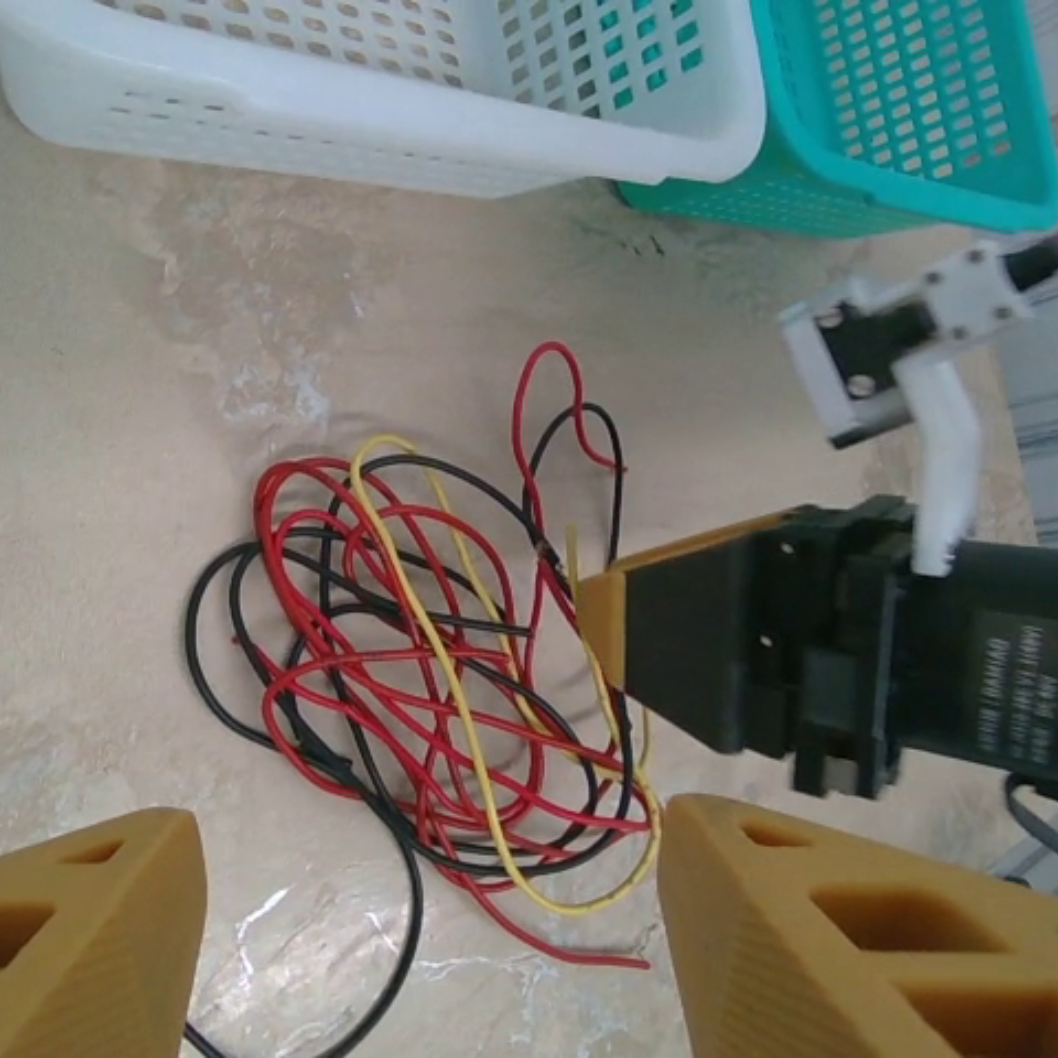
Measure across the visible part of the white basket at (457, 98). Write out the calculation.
Real size: about 24.2 cm
Opposite edges: (9, 99), (763, 99)
Size in pixels = 763 - 9 = 754 px
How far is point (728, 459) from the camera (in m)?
0.43
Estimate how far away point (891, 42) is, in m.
0.49
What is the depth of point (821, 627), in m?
0.21
